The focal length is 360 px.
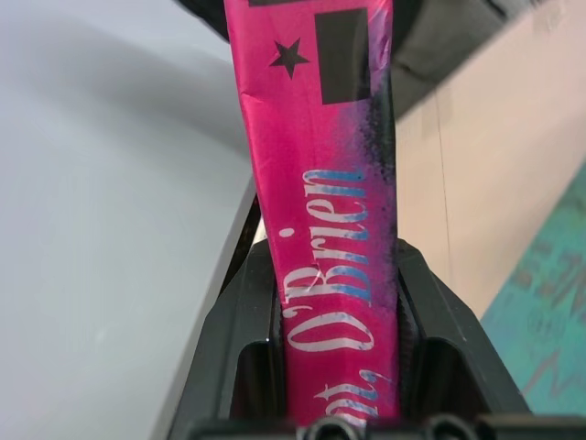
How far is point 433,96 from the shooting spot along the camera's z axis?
0.610 m

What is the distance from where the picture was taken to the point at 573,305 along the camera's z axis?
23.7cm

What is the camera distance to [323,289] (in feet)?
0.204

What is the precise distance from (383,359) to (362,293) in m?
0.013

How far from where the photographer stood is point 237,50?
5.6 centimetres

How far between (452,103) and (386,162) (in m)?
0.563

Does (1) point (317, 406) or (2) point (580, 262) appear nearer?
(1) point (317, 406)

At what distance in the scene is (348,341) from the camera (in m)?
0.064

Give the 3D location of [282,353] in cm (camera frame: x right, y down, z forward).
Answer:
(-0.2, 2.2, 6.2)

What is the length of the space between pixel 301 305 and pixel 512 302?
0.900ft

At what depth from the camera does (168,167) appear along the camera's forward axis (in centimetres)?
79.4

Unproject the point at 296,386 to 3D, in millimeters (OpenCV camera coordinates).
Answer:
(1, 30, 67)

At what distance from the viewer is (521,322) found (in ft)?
0.857

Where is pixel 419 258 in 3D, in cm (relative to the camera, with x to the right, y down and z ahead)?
(2.6, 0.7, 7.3)

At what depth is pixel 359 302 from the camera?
6.2cm

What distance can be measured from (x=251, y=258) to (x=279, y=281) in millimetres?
14

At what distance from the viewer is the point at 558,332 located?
0.237m

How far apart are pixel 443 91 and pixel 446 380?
2.050 feet

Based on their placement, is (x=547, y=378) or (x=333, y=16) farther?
(x=547, y=378)

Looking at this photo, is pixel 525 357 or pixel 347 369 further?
pixel 525 357
